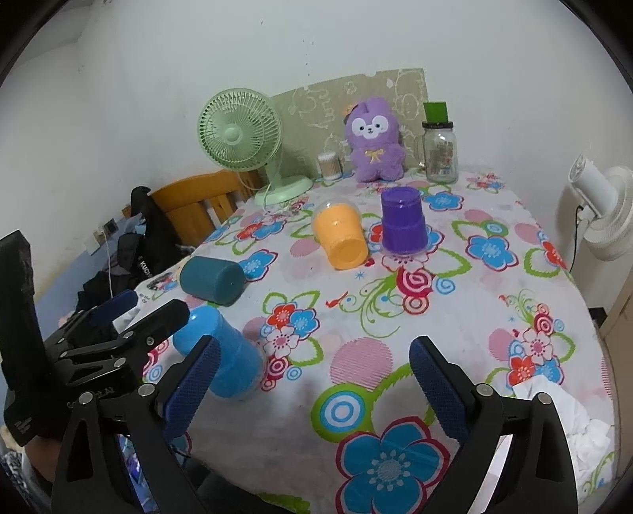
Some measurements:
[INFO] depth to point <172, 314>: 13 centimeters
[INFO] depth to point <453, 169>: 44 centimeters
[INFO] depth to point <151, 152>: 80 centimeters
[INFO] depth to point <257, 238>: 48 centimeters
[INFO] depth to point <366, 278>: 30 centimeters
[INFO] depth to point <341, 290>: 30 centimeters
